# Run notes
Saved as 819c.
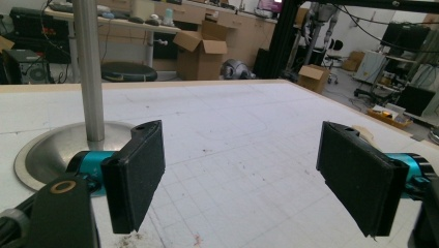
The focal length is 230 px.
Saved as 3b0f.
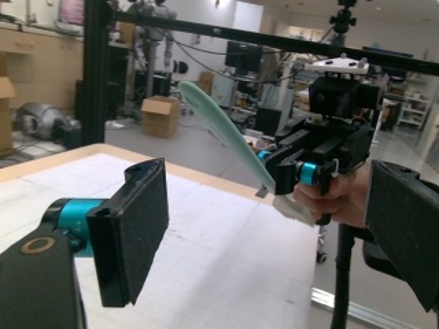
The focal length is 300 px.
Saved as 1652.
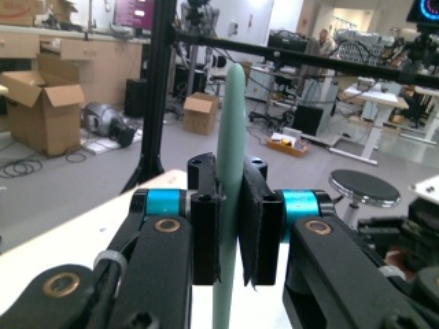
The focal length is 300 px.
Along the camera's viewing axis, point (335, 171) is 156 centimetres out.
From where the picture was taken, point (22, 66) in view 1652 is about 230 centimetres away.
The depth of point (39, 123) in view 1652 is 201 centimetres.
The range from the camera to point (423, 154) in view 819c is 45 centimetres.
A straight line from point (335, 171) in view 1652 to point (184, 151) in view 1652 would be 142 centimetres long.
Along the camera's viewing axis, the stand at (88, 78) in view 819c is 22 centimetres out.
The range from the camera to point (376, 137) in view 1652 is 324 centimetres.
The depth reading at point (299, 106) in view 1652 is 349 centimetres.
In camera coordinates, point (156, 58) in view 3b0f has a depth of 362 centimetres.
